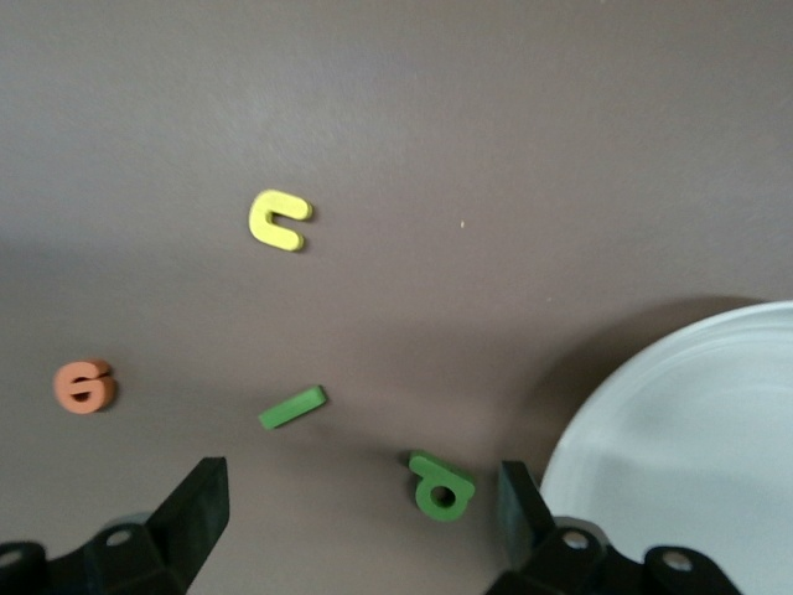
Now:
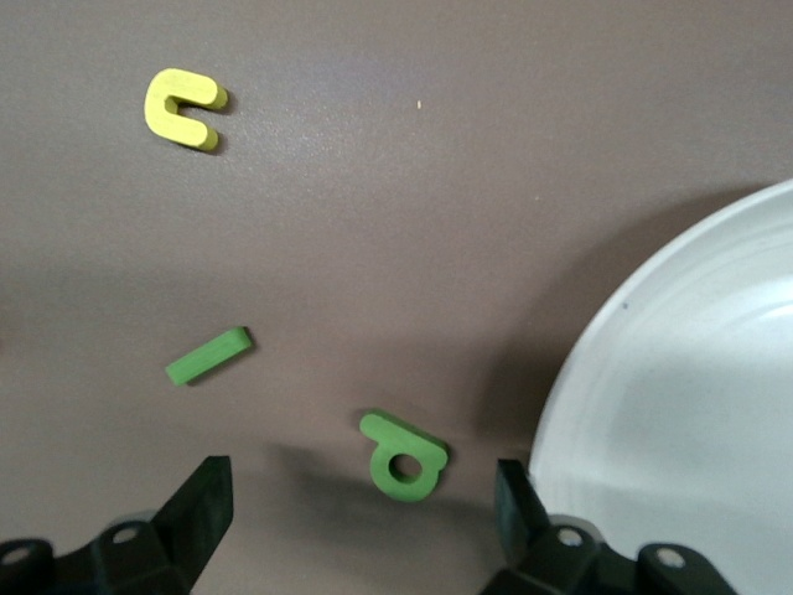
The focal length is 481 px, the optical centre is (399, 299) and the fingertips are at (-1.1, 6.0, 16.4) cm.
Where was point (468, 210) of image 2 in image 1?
[496, 304]
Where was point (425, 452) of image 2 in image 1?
[457, 485]
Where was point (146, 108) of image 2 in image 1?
[251, 220]
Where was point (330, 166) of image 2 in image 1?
[390, 264]
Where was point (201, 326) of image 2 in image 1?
[287, 384]
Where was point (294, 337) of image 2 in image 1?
[358, 395]
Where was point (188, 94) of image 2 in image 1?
[285, 211]
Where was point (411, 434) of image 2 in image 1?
[447, 471]
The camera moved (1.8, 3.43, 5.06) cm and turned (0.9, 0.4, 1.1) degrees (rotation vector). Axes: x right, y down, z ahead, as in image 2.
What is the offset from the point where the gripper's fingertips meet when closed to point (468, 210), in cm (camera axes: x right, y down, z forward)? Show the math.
In image 1: (496, 304)
Lens distortion: small
With the camera's turn undone = (496, 304) rotated by (-0.9, -0.4, -1.1) degrees = (493, 310)
Parallax in y = 310 - 210 = 100 px
Pixels from centre = 310 - 299 = 11 px
Depth = (focal length · move down - pixels from centre · move ahead) / parallax = (481 · 3.43 - 11 · 5.06) / 100 = (1649.83 - 55.66) / 100 = 1594.17 / 100 = 15.9 cm
Right of the camera = (x - centre x) · depth / focal length = (468 - 399) · 15.9 / 481 = 2.3 cm
Down from the camera = (y - centre y) · depth / focal length = (210 - 299) · 15.9 / 481 = -2.9 cm
From the fingertips = (right, down, depth) - fingertips = (2.3, -2.9, 15.9) - (-1.1, 6.0, 16.4) = (3.4, -8.9, -0.5) cm
Would closing now pinch that exact spot? no
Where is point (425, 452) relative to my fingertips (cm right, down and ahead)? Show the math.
In image 1: (457, 485)
Lens distortion: small
With the camera's turn undone = (457, 485) rotated by (-0.9, -0.4, -1.1) degrees = (458, 492)
Parallax in y = 492 - 452 = 40 px
Pixels from centre = 492 - 299 = 193 px
Depth = (focal length · move down - pixels from centre · move ahead) / parallax = (481 · 3.43 - 193 · 5.06) / 40 = (1649.83 - 976.58) / 40 = 673.25 / 40 = 16.8 cm
Right of the camera = (x - centre x) · depth / focal length = (425 - 399) · 16.8 / 481 = 0.9 cm
Down from the camera = (y - centre y) · depth / focal length = (452 - 299) · 16.8 / 481 = 5.3 cm
From the fingertips = (right, down, depth) - fingertips = (0.9, 5.3, 16.8) - (-1.1, 6.0, 16.4) = (2.0, -0.7, 0.4) cm
Would closing now pinch that exact spot? yes
